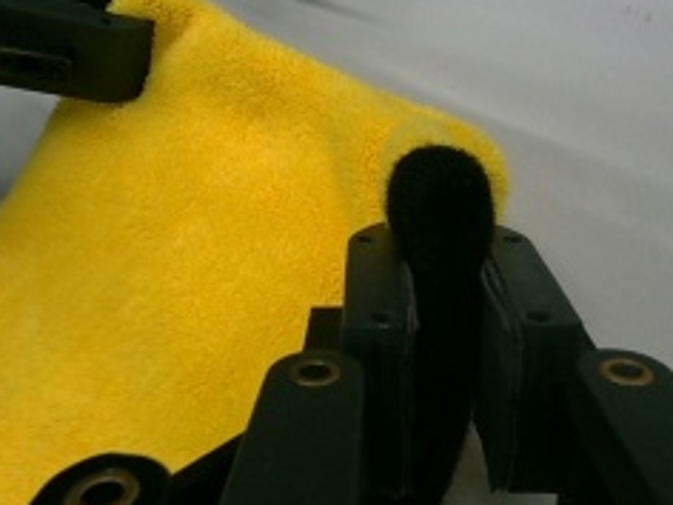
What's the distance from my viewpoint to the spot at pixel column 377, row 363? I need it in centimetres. 7.7
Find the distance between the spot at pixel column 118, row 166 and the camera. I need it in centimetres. 17.3
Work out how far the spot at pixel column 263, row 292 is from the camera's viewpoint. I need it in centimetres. 14.4
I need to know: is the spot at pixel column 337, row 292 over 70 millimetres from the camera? yes
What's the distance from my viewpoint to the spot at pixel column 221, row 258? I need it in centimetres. 15.5
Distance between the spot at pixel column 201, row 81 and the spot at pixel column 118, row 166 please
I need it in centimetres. 3.3
